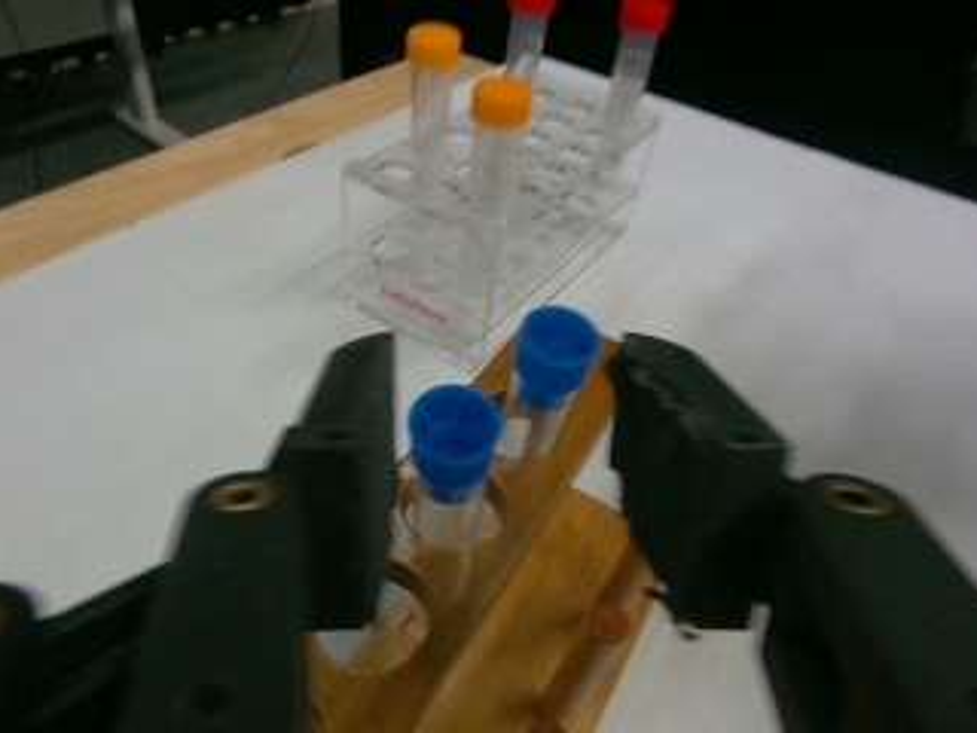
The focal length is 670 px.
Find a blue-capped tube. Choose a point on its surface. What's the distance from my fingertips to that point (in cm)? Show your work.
Where the fingertips would meet: at (502, 411), depth ≈ 11.4 cm
Blue-capped tube: at (560, 334), depth ≈ 13.9 cm
Ahead = object depth − fingertip depth = 13.9 − 11.4 = 2.5 cm
Right of the fingertips ≈ 1.4 cm
Down from the fingertips ≈ -1.4 cm
Straight-line distance = √(ahead² + right² + down²) = √(2.5² + 1.4² + (-1.4)²) = 3.2 cm
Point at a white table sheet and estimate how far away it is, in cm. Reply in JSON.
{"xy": [16, 429], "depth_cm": 25.7}
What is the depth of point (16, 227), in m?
0.384
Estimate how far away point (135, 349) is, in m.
0.293
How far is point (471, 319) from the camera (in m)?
0.286
